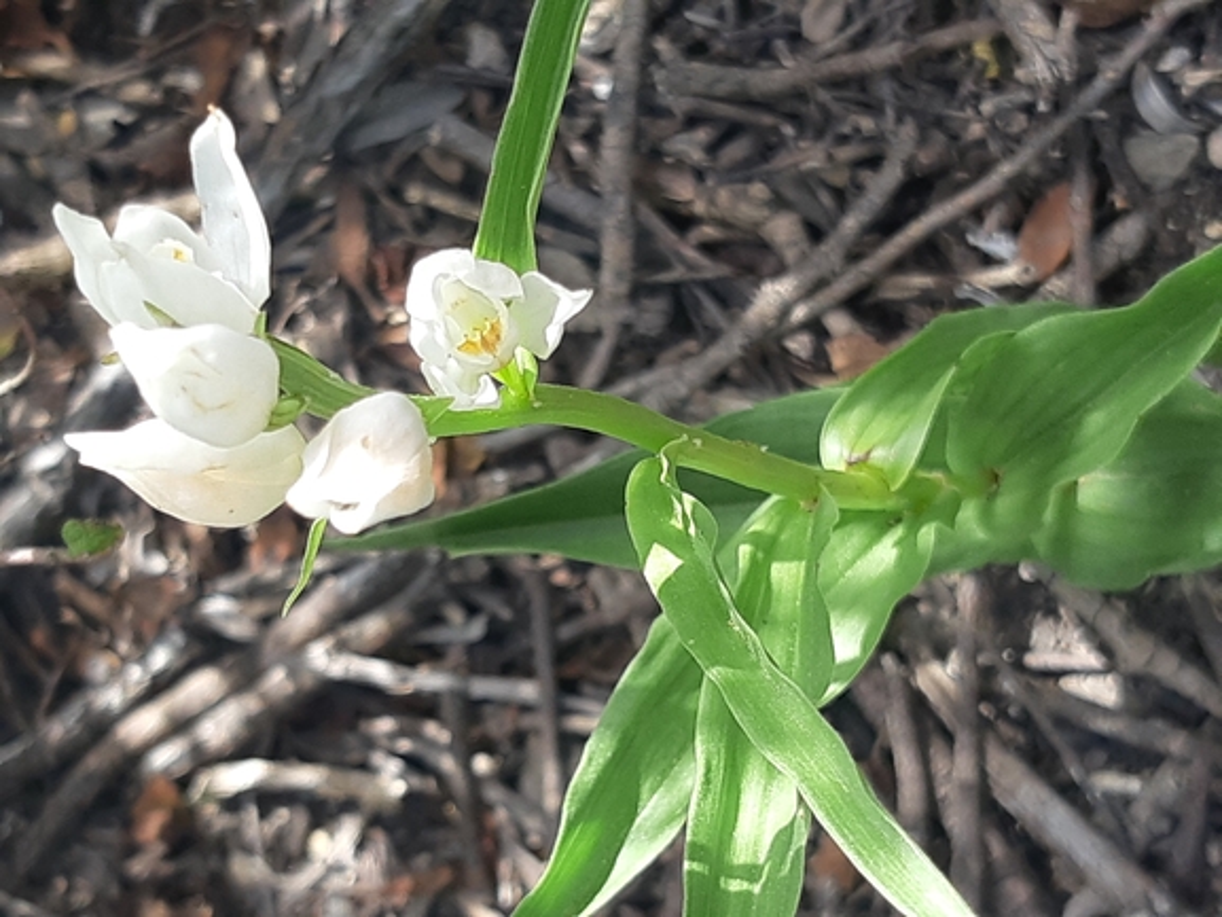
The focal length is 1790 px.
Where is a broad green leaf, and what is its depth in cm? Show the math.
Pixel: (602, 496)
Opposite edges: (331, 547), (839, 394)
Apparent span = √((839 − 331)² + (547 − 394)²) = 531 px
Physical span ≈ 6.6 cm
Depth = focal length × physical span ÷ apparent span = 1790 × 6.6 ÷ 531 = 22.2 cm
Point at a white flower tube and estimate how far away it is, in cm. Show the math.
Pixel: (198, 471)
Opposite edges: (64, 439), (291, 483)
Apparent span = √((291 − 64)² + (483 − 439)²) = 231 px
Physical span ≈ 2.0 cm
Depth = focal length × physical span ÷ apparent span = 1790 × 2.0 ÷ 231 = 15.5 cm
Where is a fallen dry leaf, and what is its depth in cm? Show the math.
Pixel: (350, 236)
Opposite edges: (348, 181), (354, 289)
Apparent span = √((354 − 348)² + (289 − 181)²) = 108 px
Physical span ≈ 1.8 cm
Depth = focal length × physical span ÷ apparent span = 1790 × 1.8 ÷ 108 = 29.8 cm
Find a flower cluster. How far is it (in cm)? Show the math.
Pixel: (240, 369)
Opposite edges: (113, 335), (532, 382)
Apparent span = √((532 − 113)² + (382 − 335)²) = 422 px
Physical span ≈ 3.7 cm
Depth = focal length × physical span ÷ apparent span = 1790 × 3.7 ÷ 422 = 15.7 cm
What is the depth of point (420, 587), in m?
0.285
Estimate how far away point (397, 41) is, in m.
0.285
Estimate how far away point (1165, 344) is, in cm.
18.9
